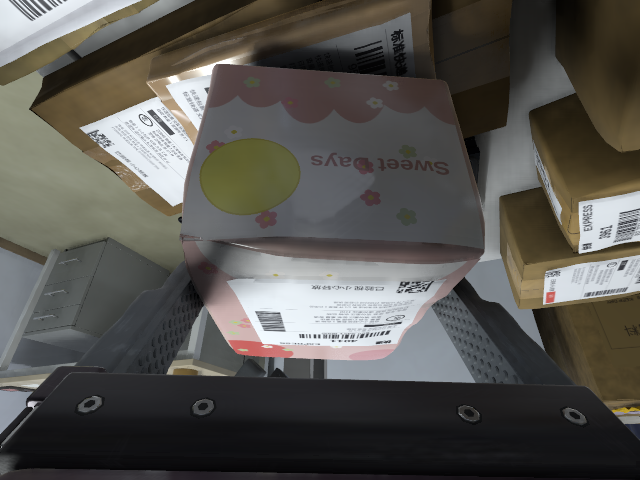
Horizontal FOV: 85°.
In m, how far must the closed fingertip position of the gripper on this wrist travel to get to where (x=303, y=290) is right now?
0.04

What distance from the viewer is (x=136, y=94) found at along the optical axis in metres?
0.21

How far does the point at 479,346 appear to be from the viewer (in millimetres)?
119

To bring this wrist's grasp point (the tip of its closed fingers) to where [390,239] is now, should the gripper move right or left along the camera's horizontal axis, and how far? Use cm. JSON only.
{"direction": "right", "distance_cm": 2.1}

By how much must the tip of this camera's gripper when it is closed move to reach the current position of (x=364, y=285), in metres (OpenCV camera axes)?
(0.015, -0.004, -0.039)

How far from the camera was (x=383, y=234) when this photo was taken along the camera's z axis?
10.8 centimetres

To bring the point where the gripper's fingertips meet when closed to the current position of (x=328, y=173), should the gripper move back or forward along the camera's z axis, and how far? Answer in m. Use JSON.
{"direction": "back", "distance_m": 0.042}

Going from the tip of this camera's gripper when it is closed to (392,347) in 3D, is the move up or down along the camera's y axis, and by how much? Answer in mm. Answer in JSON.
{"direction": "down", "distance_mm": 43}

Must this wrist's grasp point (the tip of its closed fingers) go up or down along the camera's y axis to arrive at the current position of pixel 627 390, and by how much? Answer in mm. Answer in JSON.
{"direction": "down", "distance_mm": 528}

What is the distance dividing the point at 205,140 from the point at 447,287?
0.10 m

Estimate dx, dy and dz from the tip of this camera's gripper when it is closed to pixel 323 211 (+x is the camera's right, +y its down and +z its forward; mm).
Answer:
(0, -29, -51)

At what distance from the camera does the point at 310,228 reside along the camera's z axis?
0.354ft

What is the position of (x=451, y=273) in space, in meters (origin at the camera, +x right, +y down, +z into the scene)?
(0.045, 0.011, 0.119)

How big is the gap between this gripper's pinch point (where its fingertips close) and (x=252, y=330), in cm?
4.5

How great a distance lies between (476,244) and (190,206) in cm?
9.2

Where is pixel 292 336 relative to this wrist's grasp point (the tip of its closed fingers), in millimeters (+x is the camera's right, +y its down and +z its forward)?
(-15, 30, 19)

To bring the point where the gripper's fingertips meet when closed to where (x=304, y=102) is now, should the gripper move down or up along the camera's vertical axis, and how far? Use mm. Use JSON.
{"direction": "up", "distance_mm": 75}

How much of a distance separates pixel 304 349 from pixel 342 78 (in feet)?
0.48

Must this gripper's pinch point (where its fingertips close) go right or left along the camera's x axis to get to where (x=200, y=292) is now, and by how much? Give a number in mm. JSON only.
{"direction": "left", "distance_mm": 47}

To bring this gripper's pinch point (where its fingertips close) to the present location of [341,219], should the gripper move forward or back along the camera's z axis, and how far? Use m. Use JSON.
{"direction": "back", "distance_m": 0.052}
